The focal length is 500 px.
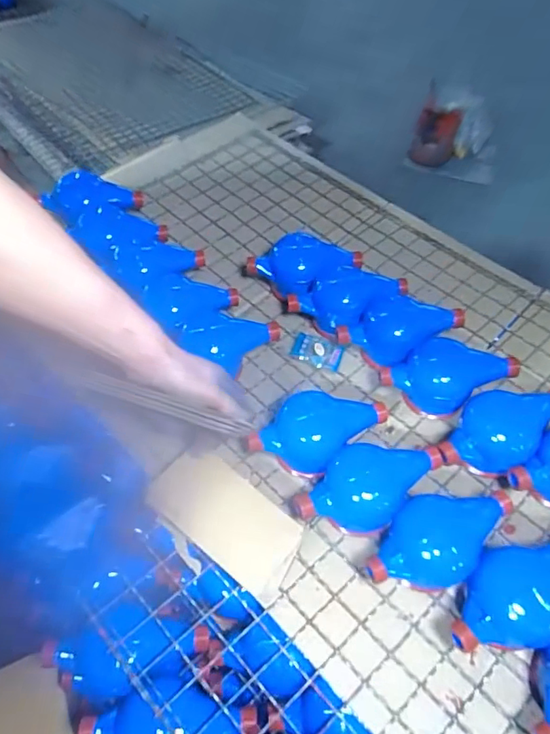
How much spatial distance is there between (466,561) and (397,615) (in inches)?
3.54

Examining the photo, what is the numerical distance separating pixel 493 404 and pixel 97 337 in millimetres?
413

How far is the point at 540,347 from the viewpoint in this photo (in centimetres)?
65.7

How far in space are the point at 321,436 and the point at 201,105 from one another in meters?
1.52

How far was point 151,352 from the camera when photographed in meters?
0.44

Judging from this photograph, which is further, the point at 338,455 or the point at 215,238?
the point at 215,238

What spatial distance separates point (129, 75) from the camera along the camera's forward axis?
5.899 ft

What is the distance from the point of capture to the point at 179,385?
0.46 metres

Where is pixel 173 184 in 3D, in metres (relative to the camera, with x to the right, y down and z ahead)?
(-0.177, -0.318, 0.872)

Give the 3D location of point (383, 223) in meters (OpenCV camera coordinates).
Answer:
(0.173, -0.228, 0.799)

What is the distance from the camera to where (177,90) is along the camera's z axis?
5.651ft

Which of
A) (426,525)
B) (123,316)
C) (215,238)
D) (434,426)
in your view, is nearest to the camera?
(123,316)

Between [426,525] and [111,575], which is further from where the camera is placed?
[111,575]

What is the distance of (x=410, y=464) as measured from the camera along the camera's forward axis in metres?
0.52

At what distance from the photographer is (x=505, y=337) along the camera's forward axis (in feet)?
2.21

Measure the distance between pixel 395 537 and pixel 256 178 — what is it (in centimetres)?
65.3

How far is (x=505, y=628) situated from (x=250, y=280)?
1.770ft

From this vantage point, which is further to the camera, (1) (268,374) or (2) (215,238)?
(2) (215,238)

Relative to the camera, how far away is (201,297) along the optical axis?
0.63 m

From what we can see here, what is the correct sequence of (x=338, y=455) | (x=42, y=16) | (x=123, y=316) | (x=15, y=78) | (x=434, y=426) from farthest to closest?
(x=42, y=16)
(x=15, y=78)
(x=434, y=426)
(x=338, y=455)
(x=123, y=316)

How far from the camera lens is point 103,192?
75.3 cm

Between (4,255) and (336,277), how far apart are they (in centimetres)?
40.6

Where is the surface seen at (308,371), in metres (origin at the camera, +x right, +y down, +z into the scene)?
(0.044, 0.006, 0.668)
